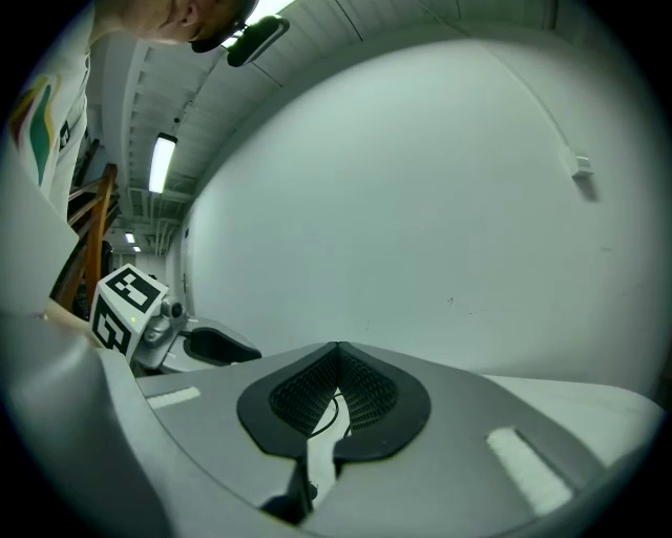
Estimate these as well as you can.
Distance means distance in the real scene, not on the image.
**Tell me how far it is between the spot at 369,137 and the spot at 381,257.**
about 17.3 in

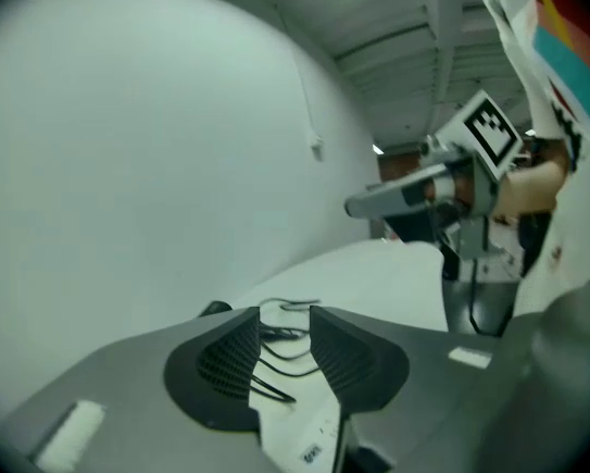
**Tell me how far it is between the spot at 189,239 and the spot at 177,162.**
about 8.0 in

